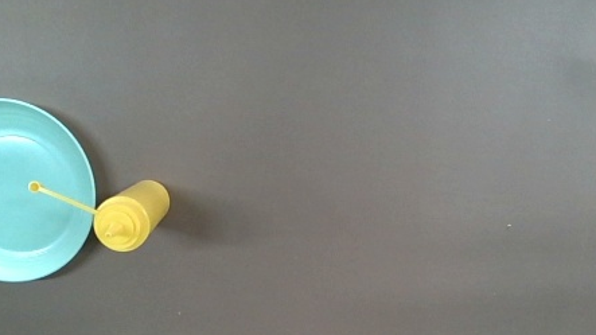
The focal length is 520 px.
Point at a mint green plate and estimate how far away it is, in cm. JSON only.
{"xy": [7, 233], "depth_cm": 58.3}
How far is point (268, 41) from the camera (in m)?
0.540
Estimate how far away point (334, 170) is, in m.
0.562
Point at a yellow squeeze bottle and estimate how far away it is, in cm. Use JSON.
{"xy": [129, 215], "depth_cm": 43.1}
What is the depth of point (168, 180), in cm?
57.2
